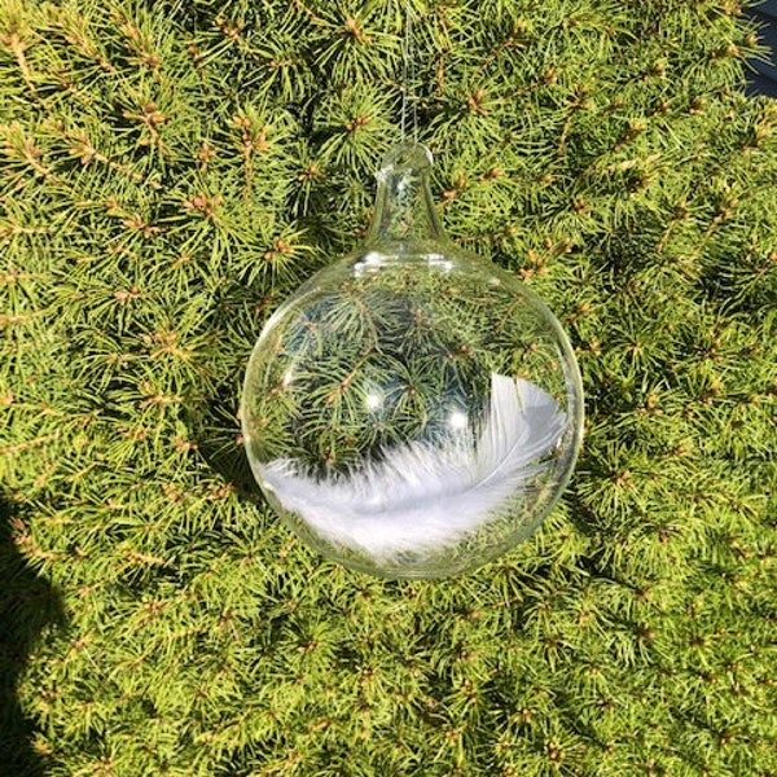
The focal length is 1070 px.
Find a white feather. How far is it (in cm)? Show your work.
Position in the image: (427, 479)
Opposite edges: (308, 523), (562, 430)
Size in pixels = sqrt((562 - 308)**2 + (523 - 430)**2) = 270 px
Real size ~ 6.3 cm
Distance = focal length * real size / size in pixels = 1070 * 6.3 / 270 = 25.0 cm
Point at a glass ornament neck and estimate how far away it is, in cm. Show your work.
Position in the image: (405, 201)
Opposite edges: (403, 251), (408, 141)
Size in pixels = sqrt((408 - 403)**2 + (251 - 141)**2) = 110 px
Real size ~ 2.7 cm
Distance = focal length * real size / size in pixels = 1070 * 2.7 / 110 = 26.3 cm
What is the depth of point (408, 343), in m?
0.246
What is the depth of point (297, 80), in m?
0.334
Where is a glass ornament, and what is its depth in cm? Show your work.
Position in the image: (412, 399)
Opposite edges: (404, 143), (416, 574)
Size in pixels = sqrt((416 - 404)**2 + (574 - 143)**2) = 431 px
Real size ~ 10.1 cm
Distance = focal length * real size / size in pixels = 1070 * 10.1 / 431 = 25.1 cm
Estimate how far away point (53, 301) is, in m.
0.343
